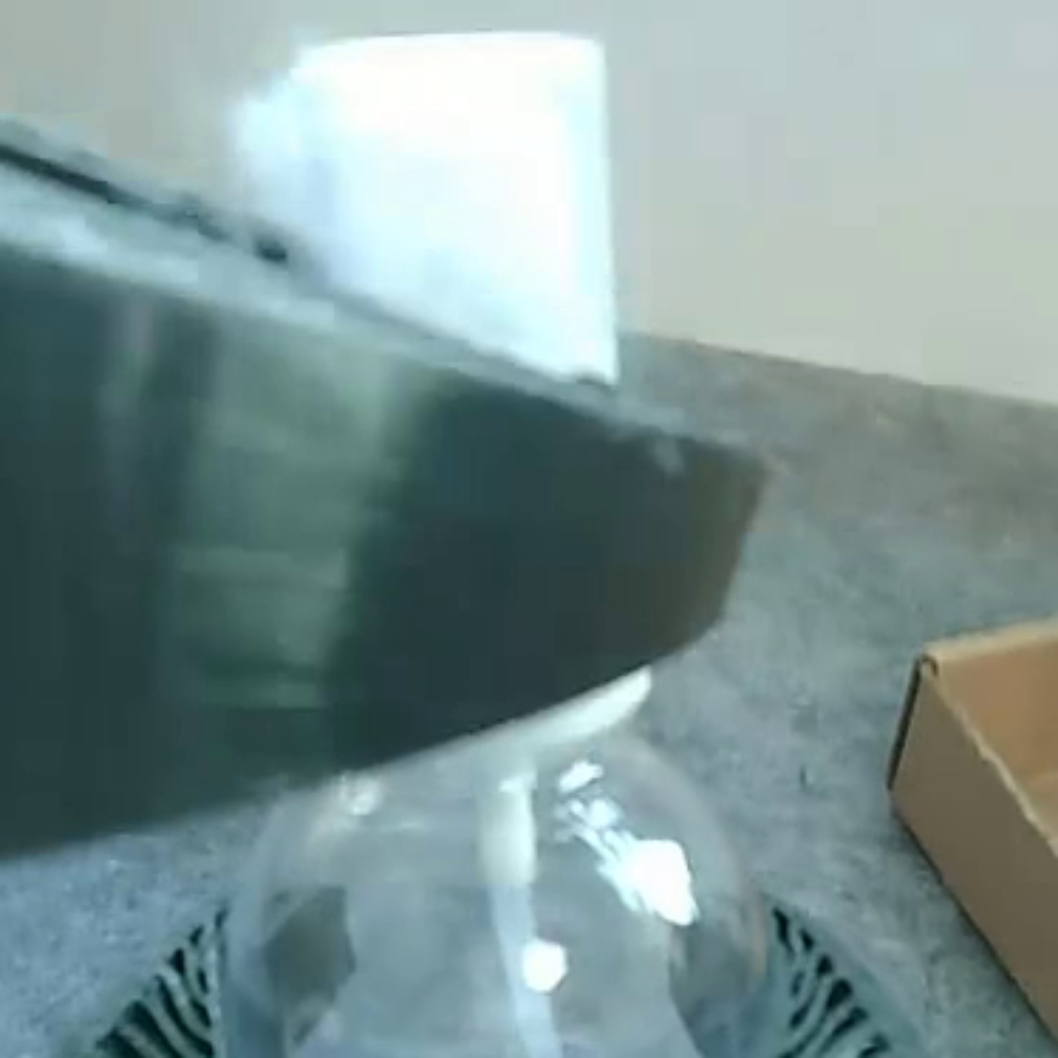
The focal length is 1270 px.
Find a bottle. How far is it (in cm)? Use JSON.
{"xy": [499, 937], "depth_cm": 9.1}
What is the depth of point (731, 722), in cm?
31.0
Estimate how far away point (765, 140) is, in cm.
41.8
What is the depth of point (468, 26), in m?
0.427
